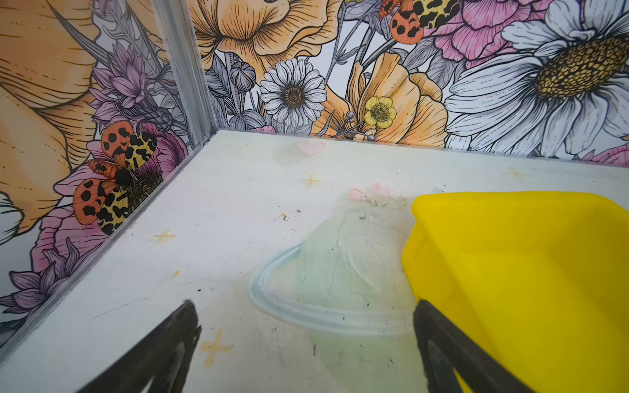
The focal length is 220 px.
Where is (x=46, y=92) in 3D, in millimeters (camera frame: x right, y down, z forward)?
(-270, -94, 228)

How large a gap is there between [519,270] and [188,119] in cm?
55.2

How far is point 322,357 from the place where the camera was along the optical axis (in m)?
0.17

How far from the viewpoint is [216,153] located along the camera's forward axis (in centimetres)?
38.8

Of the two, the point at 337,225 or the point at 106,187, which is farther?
the point at 106,187

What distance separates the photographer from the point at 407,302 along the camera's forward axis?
0.679 ft

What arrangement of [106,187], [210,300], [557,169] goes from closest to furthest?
[210,300] → [106,187] → [557,169]

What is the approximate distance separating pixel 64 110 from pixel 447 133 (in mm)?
575

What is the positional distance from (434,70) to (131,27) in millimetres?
470

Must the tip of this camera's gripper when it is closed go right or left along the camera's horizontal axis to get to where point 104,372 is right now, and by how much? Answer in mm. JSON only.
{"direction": "left", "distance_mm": 55}

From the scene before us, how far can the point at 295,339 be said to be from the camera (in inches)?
7.29

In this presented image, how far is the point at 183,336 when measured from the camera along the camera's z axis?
0.08 meters

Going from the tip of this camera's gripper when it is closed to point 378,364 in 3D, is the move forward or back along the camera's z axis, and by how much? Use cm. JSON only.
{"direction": "forward", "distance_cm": 7.8}

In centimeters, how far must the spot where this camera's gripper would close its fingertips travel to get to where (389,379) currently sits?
12.6

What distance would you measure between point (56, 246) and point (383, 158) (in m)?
0.45

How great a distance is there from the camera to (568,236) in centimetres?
22.3

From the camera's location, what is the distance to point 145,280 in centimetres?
22.3

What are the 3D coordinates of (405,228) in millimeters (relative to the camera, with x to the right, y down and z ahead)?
(123, 46, 276)

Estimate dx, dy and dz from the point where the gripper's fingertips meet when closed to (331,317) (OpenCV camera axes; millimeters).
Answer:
(22, 56, 103)

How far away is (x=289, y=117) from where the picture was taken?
0.47 metres

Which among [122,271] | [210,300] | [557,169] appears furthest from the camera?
[557,169]

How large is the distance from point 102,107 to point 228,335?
308mm

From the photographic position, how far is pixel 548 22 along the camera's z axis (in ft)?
1.04

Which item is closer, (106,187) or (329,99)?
(106,187)

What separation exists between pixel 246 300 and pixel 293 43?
38.2 cm

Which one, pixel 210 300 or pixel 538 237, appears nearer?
pixel 210 300

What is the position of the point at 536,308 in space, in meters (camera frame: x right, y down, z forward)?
(0.213, 0.103, 0.204)
